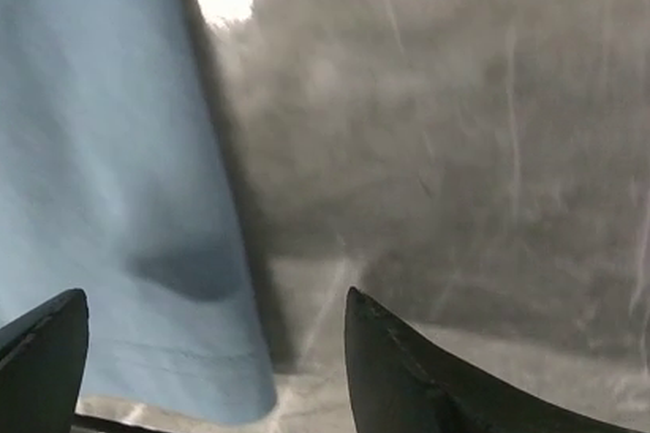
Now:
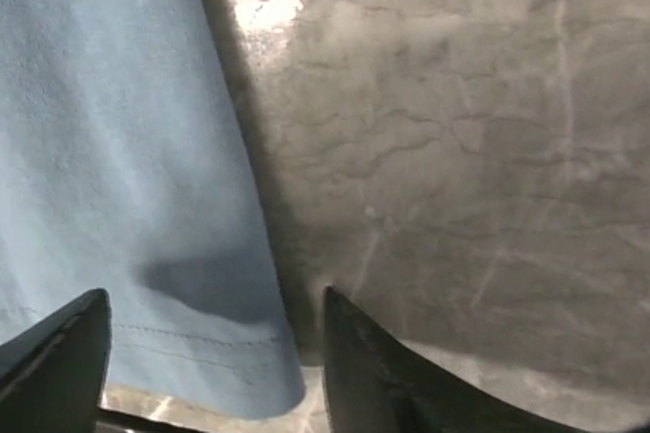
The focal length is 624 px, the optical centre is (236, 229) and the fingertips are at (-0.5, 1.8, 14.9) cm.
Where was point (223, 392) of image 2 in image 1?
[201, 400]
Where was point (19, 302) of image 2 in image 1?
out of view
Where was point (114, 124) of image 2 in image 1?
[104, 158]
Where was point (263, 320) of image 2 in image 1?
[241, 336]
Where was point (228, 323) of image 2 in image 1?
[208, 339]
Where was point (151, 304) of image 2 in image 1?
[133, 321]
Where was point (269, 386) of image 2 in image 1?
[245, 394]
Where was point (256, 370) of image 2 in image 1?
[234, 381]
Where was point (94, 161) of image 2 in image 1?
[82, 193]
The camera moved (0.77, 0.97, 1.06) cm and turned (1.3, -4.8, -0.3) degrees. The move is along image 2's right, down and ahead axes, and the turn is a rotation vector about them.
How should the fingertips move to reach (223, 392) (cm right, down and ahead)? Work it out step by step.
Match in image 1: (201, 400)
Lens distortion: small
Without the rotation = (201, 400) rotated by (-1.3, 4.8, 0.3) degrees = (252, 415)
Shift in x = 252 − 223 = 29 px
Pixels from centre = 252 − 236 = 16 px
Depth = (focal length × move right − pixels from centre × move ahead) ÷ shift = (624 × 0.77 − 16 × 1.06) ÷ 29 = (480.48 − 16.96) ÷ 29 = 463.52 ÷ 29 = 16.0 cm
Right of the camera = (x − centre x) × depth ÷ focal length = (223 − 236) × 16.0 ÷ 624 = -0.3 cm
Down from the camera = (y − centre y) × depth ÷ focal length = (392 − 229) × 16.0 ÷ 624 = 4.2 cm
Offset = (right, down, depth) − fingertips = (-0.3, 4.2, 16.0) − (-0.5, 1.8, 14.9) = (0.2, 2.4, 1.1) cm
Would closing now pinch that exact spot? no
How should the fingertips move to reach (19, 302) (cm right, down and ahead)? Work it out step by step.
Match in image 1: out of view, so can't triangulate
Depth ≈ 18.7 cm
Right of the camera = (x − centre x) × depth ÷ focal length = (19 − 236) × 18.7 ÷ 624 = -6.5 cm
Down from the camera = (y − centre y) × depth ÷ focal length = (302 − 229) × 18.7 ÷ 624 = 2.2 cm
Offset = (right, down, depth) − fingertips = (-6.5, 2.2, 18.7) − (-0.5, 1.8, 14.9) = (-6.0, 0.4, 3.8) cm
Would closing now pinch that exact spot? no
